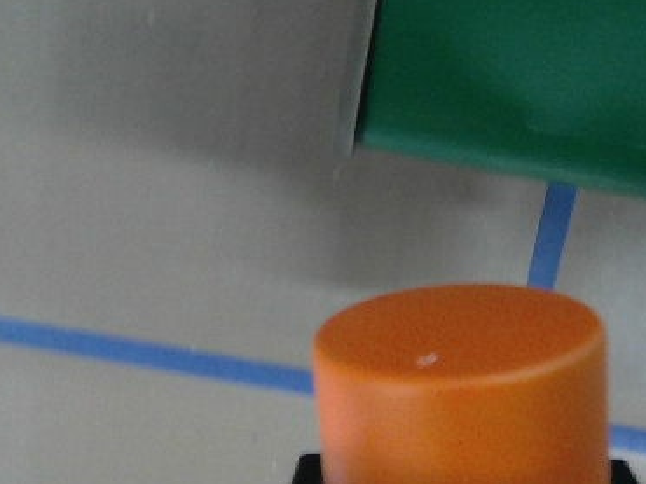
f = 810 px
Estimate depth: the spot at pixel (281, 109). Roughly is fine. Answer in a sentence.

Relative to the camera, the spot at pixel (281, 109) sits at a depth of 27 centimetres.

Which sits in front relative to the camera, the spot at pixel (281, 430) or the spot at pixel (475, 119)? Answer in a sentence.

When the spot at pixel (281, 430) and the spot at pixel (475, 119) are compared by distance to the camera, the closer is the spot at pixel (475, 119).

The spot at pixel (578, 413) vs the spot at pixel (219, 416): is the first one farther from the camera? Answer yes or no.

No

